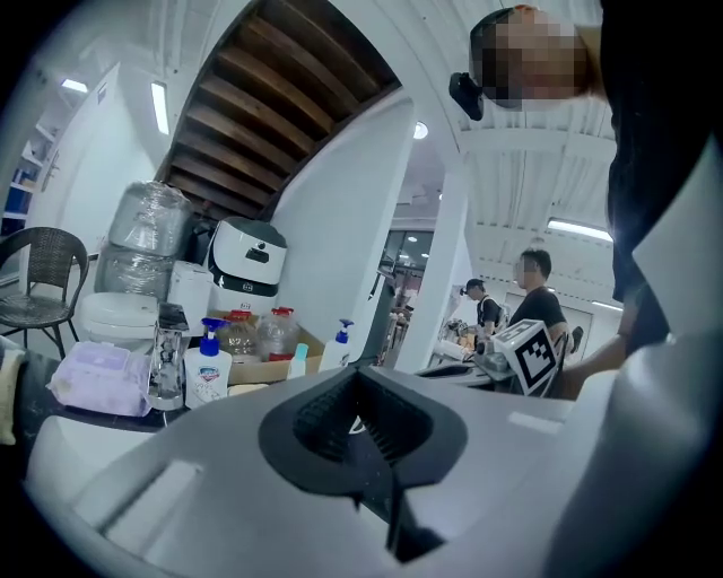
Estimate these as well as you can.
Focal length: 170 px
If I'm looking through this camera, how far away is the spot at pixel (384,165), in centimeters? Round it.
Roughly 97 cm
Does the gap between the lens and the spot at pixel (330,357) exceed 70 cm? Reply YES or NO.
NO
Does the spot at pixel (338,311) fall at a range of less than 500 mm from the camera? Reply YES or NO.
NO
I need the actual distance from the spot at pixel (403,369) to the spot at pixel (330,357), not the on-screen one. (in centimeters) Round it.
Roughly 133 cm
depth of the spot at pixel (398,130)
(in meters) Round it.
Roughly 0.97 m
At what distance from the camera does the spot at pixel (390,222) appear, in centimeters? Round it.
Roughly 94 cm
